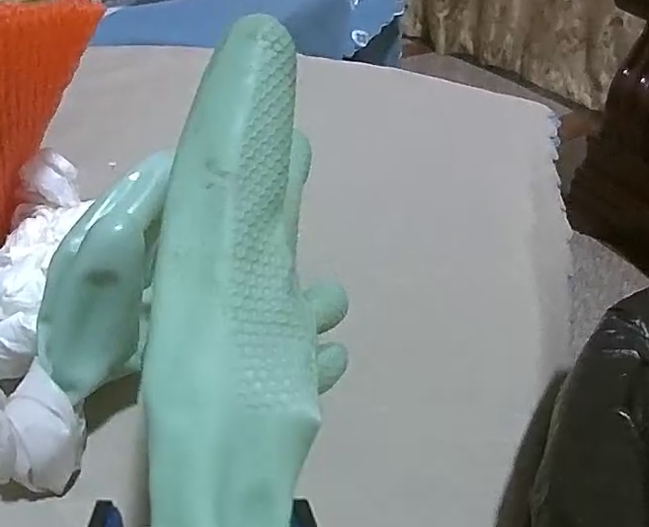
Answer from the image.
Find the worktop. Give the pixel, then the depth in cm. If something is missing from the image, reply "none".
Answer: <446, 240>, 30.1 centimetres
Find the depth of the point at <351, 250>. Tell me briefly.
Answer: Depth: 28.6 centimetres.
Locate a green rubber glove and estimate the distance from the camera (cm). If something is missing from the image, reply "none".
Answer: <234, 279>, 10.6 centimetres
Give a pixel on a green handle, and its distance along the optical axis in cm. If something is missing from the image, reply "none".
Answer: none
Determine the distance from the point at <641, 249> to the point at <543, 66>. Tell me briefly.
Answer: About 106.4 centimetres, straight-line.
